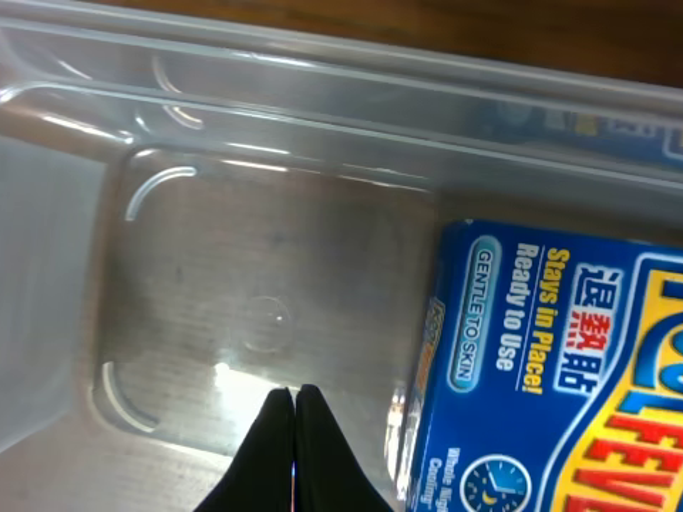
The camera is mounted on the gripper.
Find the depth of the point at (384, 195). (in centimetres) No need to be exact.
17 centimetres.
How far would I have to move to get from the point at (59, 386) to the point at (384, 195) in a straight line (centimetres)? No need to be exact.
15 centimetres.
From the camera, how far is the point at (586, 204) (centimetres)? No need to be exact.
17 centimetres.
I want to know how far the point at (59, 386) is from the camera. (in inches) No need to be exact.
7 inches.
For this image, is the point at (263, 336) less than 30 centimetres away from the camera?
Yes.
